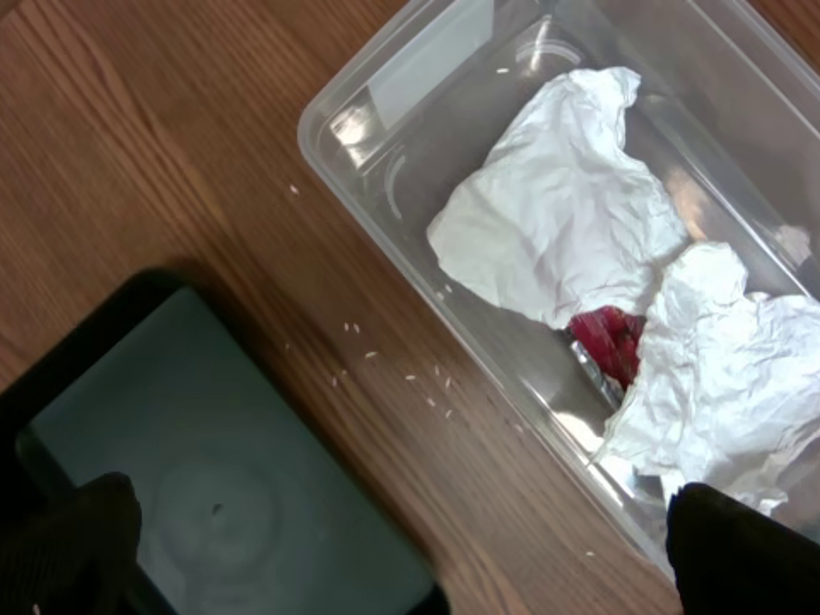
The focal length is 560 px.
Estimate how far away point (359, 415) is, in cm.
35.0
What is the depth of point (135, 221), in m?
0.36
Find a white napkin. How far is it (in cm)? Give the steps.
Position in the image: (559, 236)
Edges: (501, 140), (659, 271)
Size in the image = √((659 - 501)² + (271 - 140)²) = 205 px
Physical size ≈ 11.4 cm
Distance from the camera = focal length · physical size / size in the image = 560 · 11.4 / 205 = 31.1 cm
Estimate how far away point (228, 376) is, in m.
0.35
